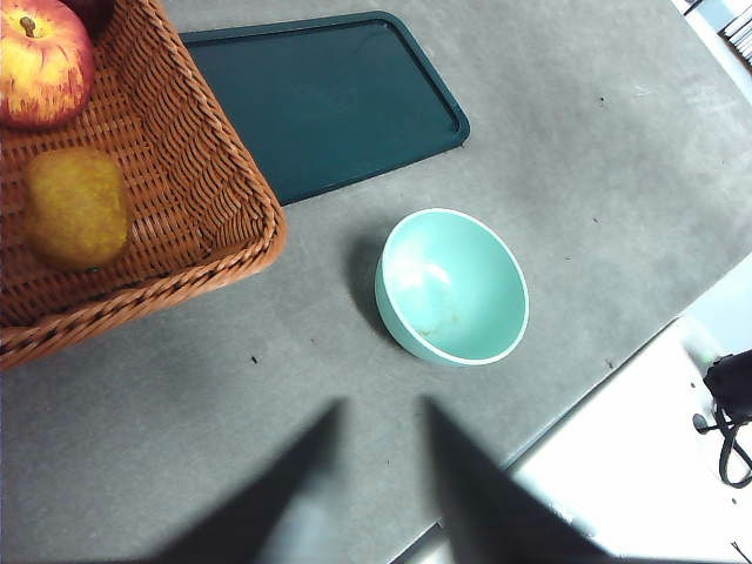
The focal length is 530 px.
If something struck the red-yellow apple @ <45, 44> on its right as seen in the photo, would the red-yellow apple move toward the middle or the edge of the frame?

The edge

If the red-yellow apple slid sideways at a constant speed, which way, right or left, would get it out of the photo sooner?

Left

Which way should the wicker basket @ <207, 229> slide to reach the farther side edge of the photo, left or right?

Right

